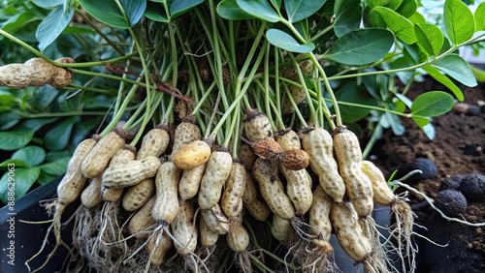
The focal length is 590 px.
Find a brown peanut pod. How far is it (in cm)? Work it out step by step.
Pixel: (353, 170)
Endpoints: (340, 127), (366, 216)
Size in pixels = sqrt((366 - 340)^2 + (216 - 127)^2) = 93 px
Real size ≈ 4.7 cm
Depth = focal length * real size / size in pixels = 590 * 4.7 / 93 = 29.8 cm
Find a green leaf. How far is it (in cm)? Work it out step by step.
Pixel: (361, 46)
Endpoints: (324, 56), (393, 38)
Size in pixels = sqrt((393 - 324)^2 + (56 - 38)^2) = 71 px
Real size ≈ 3.8 cm
Depth = focal length * real size / size in pixels = 590 * 3.8 / 71 = 31.6 cm
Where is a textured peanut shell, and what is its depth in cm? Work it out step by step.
Pixel: (324, 162)
Endpoints: (310, 128), (339, 201)
Size in pixels = sqrt((339 - 310)^2 + (201 - 128)^2) = 79 px
Real size ≈ 4.0 cm
Depth = focal length * real size / size in pixels = 590 * 4.0 / 79 = 29.9 cm
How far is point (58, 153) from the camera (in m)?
0.40
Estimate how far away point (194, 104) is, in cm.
32.6
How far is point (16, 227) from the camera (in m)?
0.34
